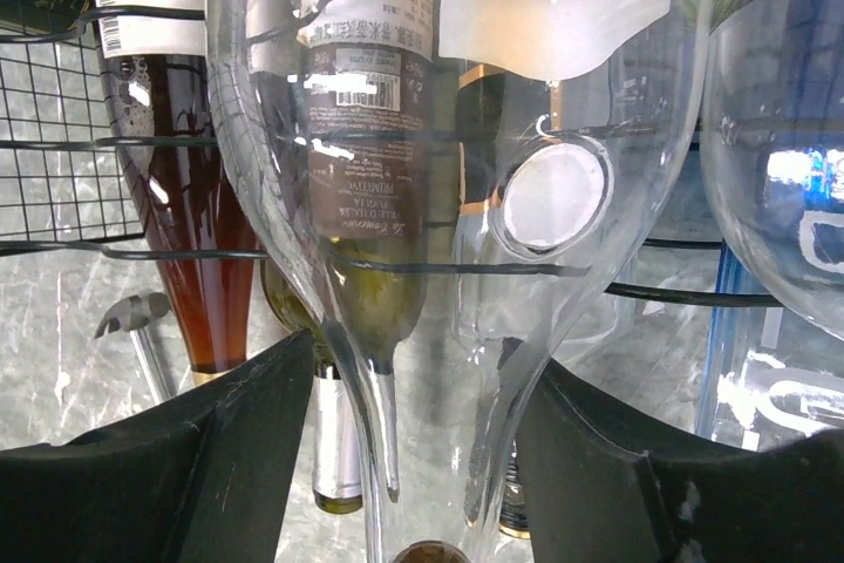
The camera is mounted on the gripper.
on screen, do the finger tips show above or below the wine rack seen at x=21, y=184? below
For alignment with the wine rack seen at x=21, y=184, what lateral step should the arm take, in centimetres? left 30.1 centimetres
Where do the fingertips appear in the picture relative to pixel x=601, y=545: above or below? above
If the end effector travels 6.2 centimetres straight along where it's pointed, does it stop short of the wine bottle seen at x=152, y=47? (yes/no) yes
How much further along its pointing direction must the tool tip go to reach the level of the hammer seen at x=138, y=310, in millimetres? 123 millimetres
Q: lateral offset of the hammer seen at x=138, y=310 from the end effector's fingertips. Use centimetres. left 19.0 centimetres
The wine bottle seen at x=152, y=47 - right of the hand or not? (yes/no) no
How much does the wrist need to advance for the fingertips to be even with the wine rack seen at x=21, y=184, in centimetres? 21.6 centimetres
